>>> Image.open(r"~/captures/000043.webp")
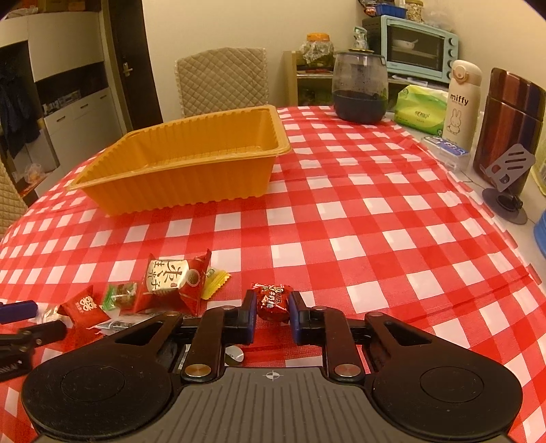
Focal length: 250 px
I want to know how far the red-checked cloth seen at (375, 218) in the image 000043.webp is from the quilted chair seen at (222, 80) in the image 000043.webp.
~107.6 cm.
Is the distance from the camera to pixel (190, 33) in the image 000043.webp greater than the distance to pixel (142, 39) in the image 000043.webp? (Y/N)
N.
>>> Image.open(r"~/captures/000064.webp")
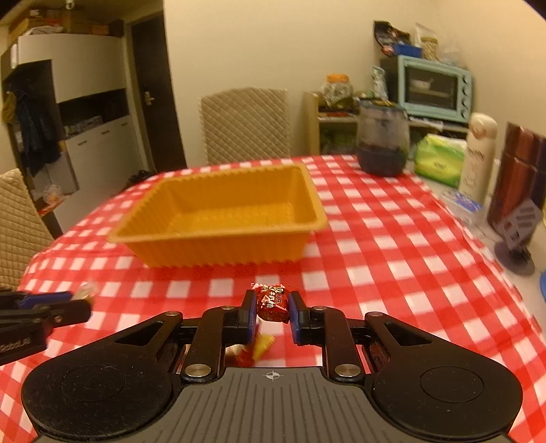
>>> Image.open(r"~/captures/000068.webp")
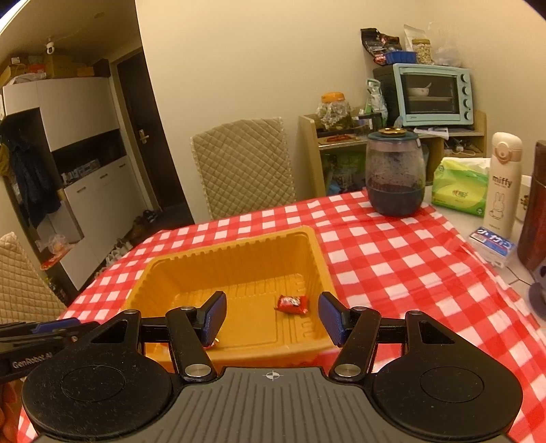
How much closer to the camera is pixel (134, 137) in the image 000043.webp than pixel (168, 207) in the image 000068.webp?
276.9 cm.
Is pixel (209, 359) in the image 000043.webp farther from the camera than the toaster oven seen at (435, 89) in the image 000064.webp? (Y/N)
N.
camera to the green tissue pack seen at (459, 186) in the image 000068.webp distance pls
~41.7 cm.
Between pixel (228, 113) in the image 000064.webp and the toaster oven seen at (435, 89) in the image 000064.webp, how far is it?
~104.0 cm.
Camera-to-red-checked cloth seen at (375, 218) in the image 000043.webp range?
~24.9 cm.
